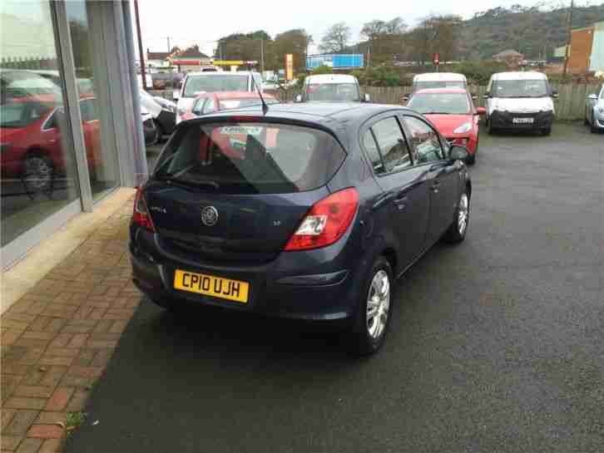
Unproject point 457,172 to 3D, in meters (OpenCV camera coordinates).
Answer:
(1.61, -0.56, 5.56)

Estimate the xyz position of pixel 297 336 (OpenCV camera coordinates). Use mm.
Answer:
(-33, 791, 3887)

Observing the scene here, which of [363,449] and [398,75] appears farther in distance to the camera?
[398,75]

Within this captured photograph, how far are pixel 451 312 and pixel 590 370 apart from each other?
43.7 inches

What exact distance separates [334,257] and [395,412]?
3.06 feet

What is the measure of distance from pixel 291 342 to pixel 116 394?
120 centimetres

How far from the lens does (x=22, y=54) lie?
19.1 feet

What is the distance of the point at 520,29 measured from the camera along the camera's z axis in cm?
4978

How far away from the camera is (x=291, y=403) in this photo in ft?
10.2

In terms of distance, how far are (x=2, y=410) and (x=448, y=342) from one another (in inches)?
112

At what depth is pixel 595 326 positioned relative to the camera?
4.06 m

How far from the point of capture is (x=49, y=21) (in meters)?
6.39

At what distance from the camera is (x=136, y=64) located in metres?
8.95

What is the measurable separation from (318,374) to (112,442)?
127cm

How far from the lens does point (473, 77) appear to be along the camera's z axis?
3084 cm

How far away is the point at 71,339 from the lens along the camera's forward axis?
385 cm

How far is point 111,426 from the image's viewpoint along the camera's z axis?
2.90 metres

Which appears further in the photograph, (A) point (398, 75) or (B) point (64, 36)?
(A) point (398, 75)

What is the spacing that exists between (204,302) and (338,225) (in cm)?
96

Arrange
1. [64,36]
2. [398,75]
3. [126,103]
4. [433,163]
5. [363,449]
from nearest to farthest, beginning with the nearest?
[363,449] → [433,163] → [64,36] → [126,103] → [398,75]

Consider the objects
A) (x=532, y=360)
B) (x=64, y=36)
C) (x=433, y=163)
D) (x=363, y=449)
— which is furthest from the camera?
(x=64, y=36)

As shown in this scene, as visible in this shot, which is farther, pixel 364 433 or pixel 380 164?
pixel 380 164

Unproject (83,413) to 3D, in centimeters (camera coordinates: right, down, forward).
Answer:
(-122, 105, 302)
